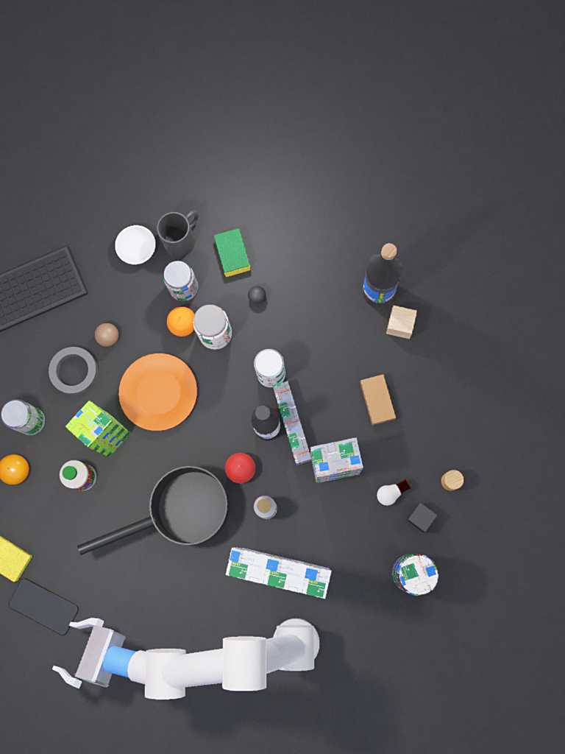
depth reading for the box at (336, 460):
188 cm
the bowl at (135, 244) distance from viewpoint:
215 cm
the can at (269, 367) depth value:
197 cm
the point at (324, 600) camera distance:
199 cm
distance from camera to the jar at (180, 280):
202 cm
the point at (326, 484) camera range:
203 cm
